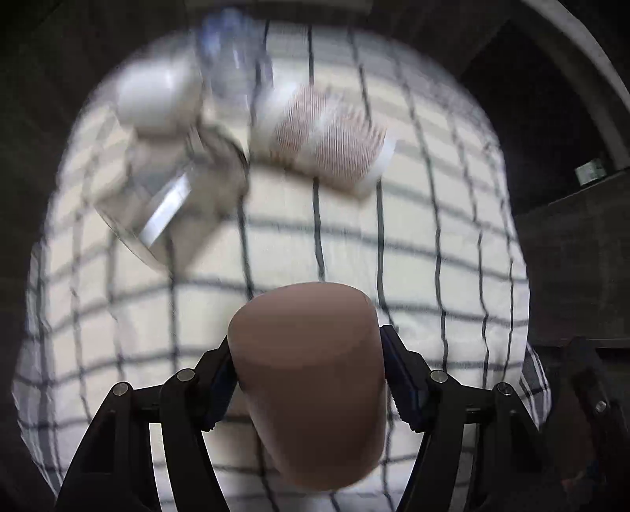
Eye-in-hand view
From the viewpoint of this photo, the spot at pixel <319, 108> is 5.4 in away.
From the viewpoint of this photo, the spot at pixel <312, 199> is 7.4 in away.
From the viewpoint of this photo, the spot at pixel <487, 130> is 10.1 in away.
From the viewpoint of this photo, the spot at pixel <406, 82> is 9.5 in away.
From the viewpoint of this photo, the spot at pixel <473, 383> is 7.2 in away.
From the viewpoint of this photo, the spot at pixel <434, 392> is 2.6 in away.
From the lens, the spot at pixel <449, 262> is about 7.9 in away.
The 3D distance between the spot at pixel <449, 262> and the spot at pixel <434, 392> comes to 6.5 in.
